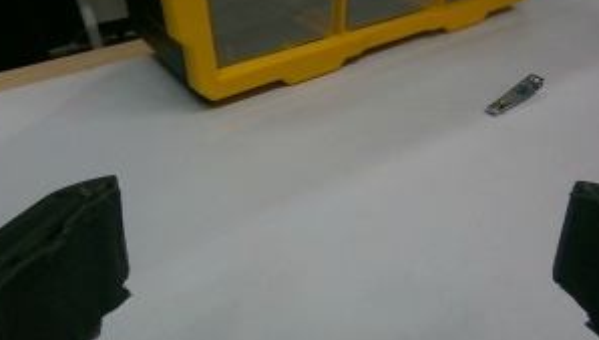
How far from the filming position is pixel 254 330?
0.595ft

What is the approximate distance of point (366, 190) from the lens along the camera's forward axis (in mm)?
251

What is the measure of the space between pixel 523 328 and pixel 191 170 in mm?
194

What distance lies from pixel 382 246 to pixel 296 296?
5.2 centimetres

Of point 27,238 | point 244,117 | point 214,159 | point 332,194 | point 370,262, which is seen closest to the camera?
point 27,238

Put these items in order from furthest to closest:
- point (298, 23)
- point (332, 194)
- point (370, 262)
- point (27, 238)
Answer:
point (298, 23) > point (332, 194) > point (370, 262) > point (27, 238)

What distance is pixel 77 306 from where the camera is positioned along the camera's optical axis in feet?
0.238

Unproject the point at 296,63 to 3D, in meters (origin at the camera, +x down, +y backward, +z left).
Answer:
(-0.084, -0.344, 0.003)

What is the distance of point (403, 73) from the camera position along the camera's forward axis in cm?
36.6

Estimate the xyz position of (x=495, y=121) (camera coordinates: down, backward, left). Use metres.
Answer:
(-0.034, -0.307, -0.138)

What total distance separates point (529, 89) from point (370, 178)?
157 mm

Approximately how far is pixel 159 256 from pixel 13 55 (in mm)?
1705

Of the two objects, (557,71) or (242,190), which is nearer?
(242,190)

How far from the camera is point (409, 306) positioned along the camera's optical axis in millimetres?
190

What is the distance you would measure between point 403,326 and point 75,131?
0.252 meters

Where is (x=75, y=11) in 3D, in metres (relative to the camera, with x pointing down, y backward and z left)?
(-0.580, -1.586, 0.819)

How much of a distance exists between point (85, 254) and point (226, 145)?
215 millimetres

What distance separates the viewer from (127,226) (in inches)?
9.01

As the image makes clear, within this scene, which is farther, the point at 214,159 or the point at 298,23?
the point at 298,23

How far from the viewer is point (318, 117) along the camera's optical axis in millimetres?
313

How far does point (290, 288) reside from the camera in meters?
0.198

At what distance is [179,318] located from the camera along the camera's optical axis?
0.186 meters

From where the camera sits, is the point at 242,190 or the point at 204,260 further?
the point at 242,190
